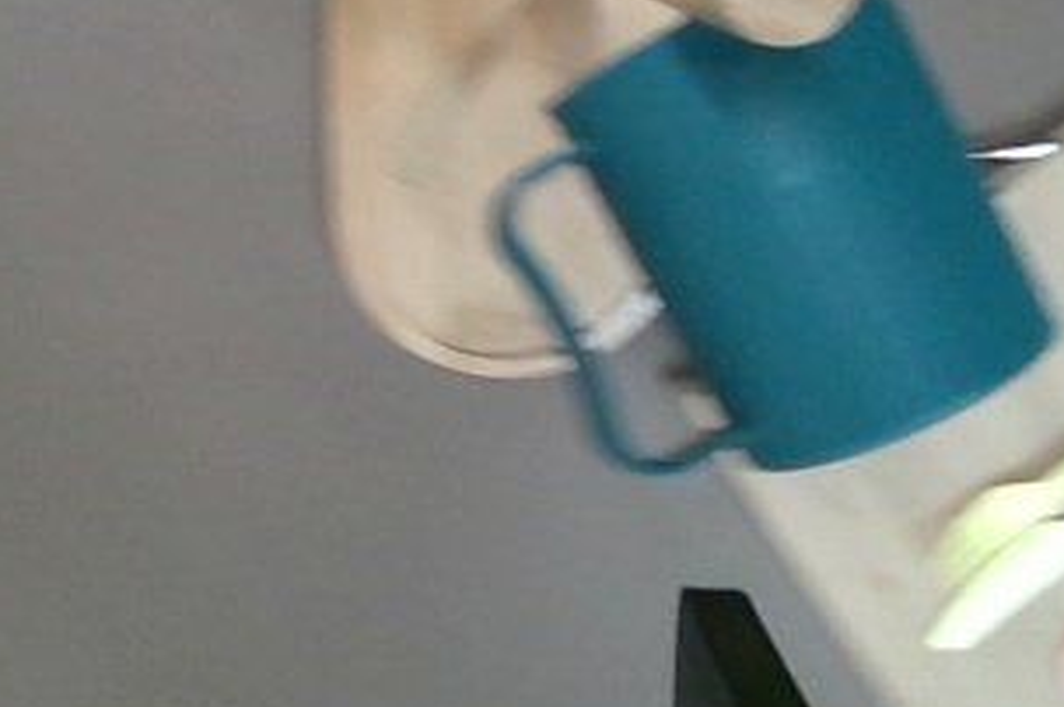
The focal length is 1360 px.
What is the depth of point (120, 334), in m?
0.530
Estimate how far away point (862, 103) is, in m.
0.271
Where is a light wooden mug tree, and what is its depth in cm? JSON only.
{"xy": [439, 141], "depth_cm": 51.2}
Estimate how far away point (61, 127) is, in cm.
51.0
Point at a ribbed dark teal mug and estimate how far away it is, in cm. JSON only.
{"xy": [796, 201], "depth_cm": 27.2}
